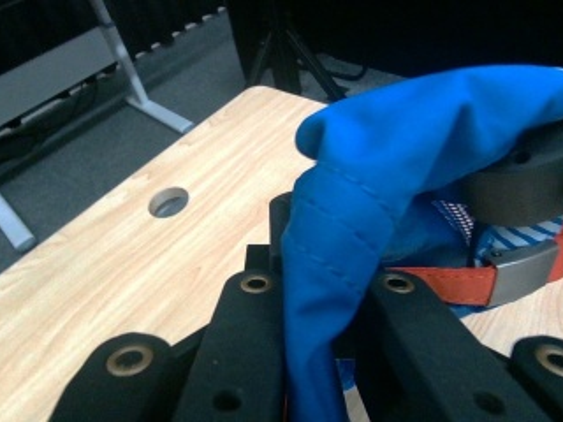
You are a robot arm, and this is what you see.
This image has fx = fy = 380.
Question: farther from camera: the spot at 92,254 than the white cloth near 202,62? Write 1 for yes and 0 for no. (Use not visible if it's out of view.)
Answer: not visible

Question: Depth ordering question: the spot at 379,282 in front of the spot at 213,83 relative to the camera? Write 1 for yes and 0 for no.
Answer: 1

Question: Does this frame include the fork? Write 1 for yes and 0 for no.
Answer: 0

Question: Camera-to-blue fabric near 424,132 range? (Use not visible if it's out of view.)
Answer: 0.070 m.

